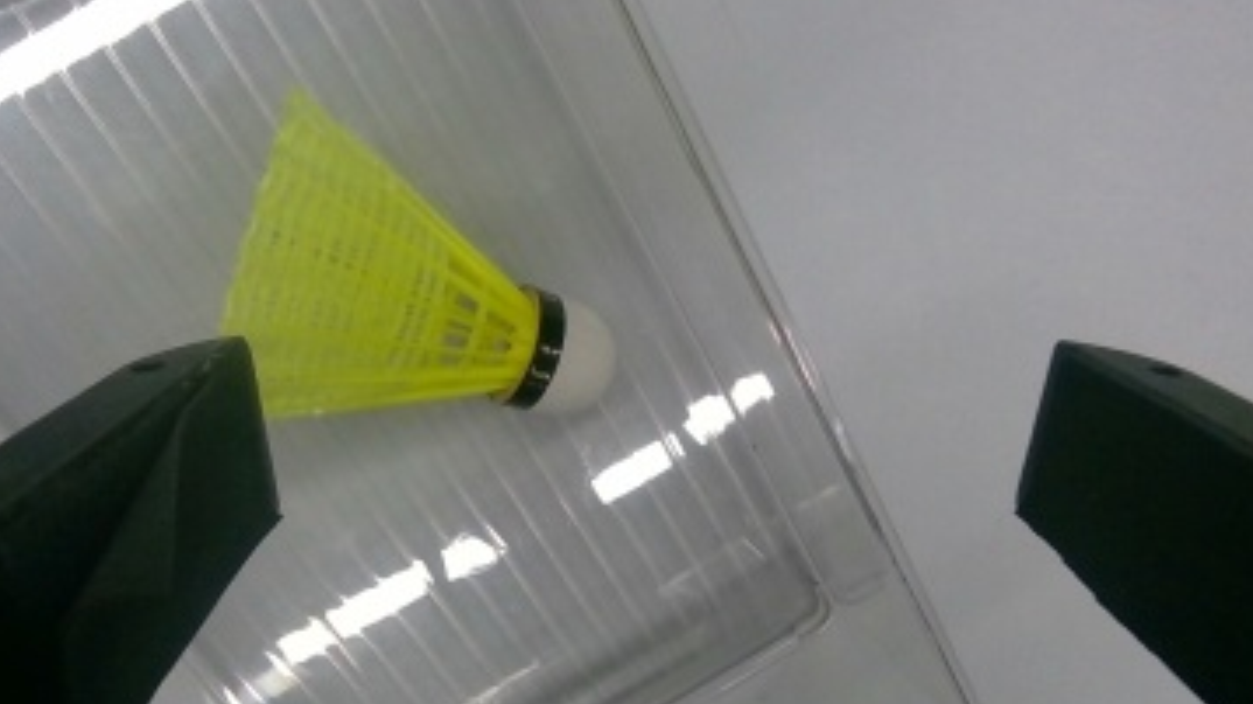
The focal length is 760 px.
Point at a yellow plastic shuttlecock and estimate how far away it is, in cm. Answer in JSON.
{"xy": [400, 299], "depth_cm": 14.3}
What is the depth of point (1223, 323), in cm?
21.9
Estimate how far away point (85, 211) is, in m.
0.163
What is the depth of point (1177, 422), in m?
0.073
